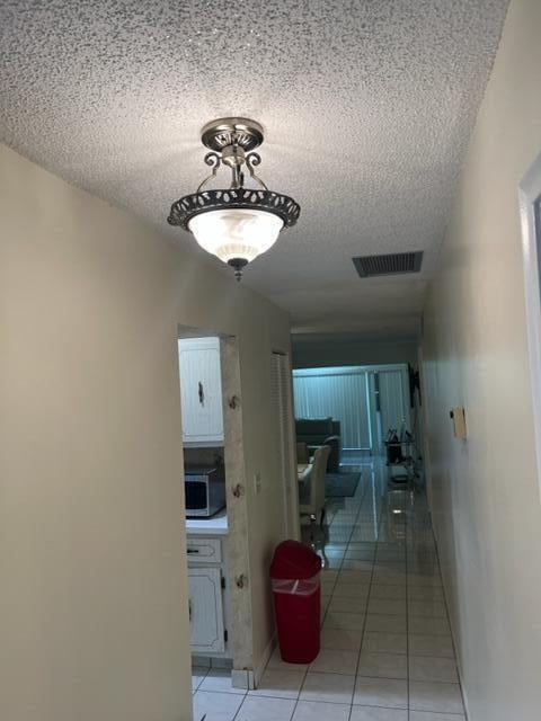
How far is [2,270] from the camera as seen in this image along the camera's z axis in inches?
50.4

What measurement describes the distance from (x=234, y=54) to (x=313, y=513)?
17.6 ft

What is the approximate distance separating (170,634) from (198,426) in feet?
5.06

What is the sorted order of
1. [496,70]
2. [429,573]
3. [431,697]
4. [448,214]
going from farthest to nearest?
[429,573], [431,697], [448,214], [496,70]

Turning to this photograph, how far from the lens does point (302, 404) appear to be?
468 inches

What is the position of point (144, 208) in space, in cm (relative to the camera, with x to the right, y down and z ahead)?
(-45, -54, 184)

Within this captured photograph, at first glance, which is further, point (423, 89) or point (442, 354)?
point (442, 354)

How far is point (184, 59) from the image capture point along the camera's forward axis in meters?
1.01

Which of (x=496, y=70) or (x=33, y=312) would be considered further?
(x=33, y=312)

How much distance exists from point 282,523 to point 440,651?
132 cm

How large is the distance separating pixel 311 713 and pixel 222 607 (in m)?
0.74

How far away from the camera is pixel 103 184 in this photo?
63.1 inches

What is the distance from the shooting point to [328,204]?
1.91 metres

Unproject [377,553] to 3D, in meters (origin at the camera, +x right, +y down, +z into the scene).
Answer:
(1.07, 1.95, 5.19)

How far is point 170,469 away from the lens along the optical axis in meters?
2.10

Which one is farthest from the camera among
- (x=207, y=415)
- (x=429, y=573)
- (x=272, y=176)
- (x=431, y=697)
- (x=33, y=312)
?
(x=429, y=573)

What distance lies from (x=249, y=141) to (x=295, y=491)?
3.59m

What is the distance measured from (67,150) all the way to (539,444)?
1315 millimetres

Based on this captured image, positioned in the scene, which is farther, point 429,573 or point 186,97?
point 429,573

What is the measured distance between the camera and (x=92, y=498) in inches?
62.0

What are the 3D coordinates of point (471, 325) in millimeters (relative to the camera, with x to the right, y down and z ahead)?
(619, -109, 1584)

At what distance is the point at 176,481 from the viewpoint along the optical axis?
2146mm

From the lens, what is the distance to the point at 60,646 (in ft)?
4.58
